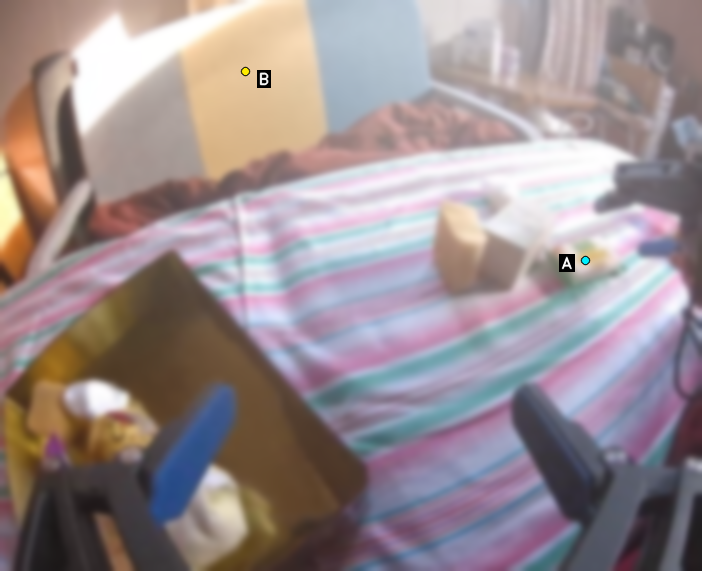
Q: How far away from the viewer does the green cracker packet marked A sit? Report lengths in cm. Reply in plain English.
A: The image puts the green cracker packet marked A at a depth of 29.7 cm.
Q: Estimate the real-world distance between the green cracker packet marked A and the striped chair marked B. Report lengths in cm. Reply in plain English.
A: Measured point to point, the green cracker packet marked A and the striped chair marked B are 92.3 cm apart.
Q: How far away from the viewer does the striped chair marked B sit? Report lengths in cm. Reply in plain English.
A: The striped chair marked B is at a depth of 75.7 cm.
